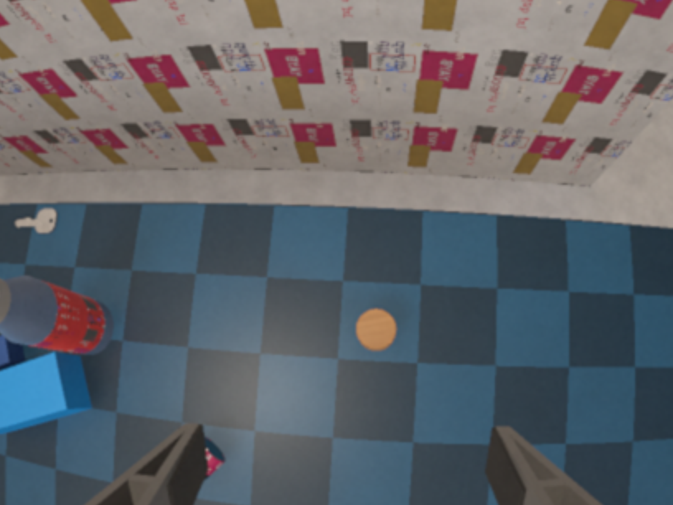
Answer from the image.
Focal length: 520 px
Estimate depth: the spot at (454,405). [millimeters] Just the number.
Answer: 352
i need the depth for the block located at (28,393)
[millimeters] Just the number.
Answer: 341
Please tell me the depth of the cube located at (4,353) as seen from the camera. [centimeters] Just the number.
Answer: 36.5
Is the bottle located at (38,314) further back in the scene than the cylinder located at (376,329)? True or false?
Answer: false
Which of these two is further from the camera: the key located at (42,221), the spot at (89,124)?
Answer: spot at (89,124)
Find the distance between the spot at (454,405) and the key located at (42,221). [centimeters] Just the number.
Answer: 38.1
